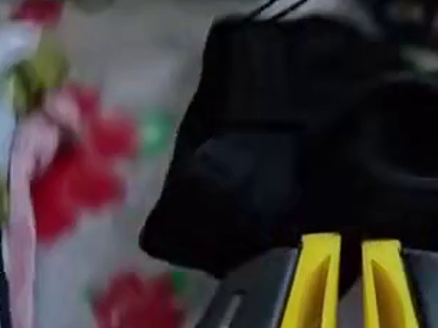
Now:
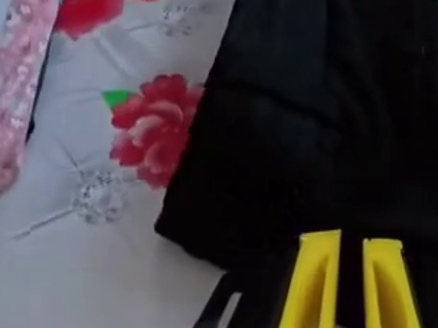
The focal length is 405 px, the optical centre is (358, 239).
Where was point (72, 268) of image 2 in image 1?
out of view
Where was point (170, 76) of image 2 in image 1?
[127, 272]
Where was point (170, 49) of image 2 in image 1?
[123, 248]
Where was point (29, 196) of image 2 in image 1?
out of view
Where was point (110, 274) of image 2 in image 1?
out of view
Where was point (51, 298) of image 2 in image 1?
out of view
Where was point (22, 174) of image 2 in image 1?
out of view
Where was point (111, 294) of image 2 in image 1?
out of view
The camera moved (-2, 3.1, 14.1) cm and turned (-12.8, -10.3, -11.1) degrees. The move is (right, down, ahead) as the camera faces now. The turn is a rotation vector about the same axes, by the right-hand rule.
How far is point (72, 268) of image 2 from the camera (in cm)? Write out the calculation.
Match in image 1: out of view, so can't triangulate
Estimated depth ≈ 22.7 cm
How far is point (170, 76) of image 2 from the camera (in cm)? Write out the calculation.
Match in image 1: (127, 272)
Lens distortion: too large to triangulate
Estimated depth ≈ 27.9 cm
